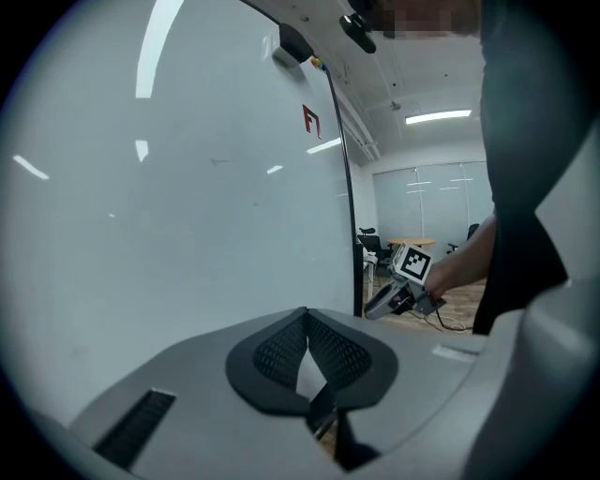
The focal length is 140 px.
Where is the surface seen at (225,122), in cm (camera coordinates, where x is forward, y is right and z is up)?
(9.9, -7.1, 10.8)

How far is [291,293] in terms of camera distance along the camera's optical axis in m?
0.167

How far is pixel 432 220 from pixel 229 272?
3.808 metres

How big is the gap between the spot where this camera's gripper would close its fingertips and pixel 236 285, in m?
0.067

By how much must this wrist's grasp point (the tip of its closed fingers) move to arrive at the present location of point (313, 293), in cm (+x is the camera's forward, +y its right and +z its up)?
(9.6, 0.9, -2.9)

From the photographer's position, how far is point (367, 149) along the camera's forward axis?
8.202ft

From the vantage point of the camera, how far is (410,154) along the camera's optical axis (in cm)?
246.3

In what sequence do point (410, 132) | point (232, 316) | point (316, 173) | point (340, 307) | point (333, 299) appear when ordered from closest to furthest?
1. point (232, 316)
2. point (316, 173)
3. point (333, 299)
4. point (340, 307)
5. point (410, 132)

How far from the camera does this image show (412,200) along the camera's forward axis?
2674 millimetres

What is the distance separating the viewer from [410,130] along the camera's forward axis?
2265 mm

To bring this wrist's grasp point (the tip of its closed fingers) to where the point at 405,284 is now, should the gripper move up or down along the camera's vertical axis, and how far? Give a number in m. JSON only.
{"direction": "down", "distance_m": 0.038}

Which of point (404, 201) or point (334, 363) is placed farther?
point (404, 201)

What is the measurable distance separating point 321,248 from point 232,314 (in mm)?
157

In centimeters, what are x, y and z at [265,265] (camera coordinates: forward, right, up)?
(14.0, -3.7, -2.7)

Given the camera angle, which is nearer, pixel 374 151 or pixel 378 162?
pixel 374 151

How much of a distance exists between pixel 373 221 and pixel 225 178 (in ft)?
12.029

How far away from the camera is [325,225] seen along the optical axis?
0.237m

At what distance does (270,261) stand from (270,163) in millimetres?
107

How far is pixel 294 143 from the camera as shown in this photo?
17.5 cm

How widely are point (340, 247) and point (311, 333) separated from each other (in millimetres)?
211

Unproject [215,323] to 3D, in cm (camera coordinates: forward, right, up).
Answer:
(9.5, -7.1, -6.9)

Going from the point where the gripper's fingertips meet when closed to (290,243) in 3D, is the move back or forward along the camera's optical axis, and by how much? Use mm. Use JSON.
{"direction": "forward", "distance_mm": 59}

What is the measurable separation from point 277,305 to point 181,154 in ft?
0.545

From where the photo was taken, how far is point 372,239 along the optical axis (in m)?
2.594

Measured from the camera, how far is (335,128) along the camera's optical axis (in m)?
0.285

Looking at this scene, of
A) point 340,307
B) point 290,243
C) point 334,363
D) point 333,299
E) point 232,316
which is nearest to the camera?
point 334,363

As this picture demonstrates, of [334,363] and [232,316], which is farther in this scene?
[232,316]
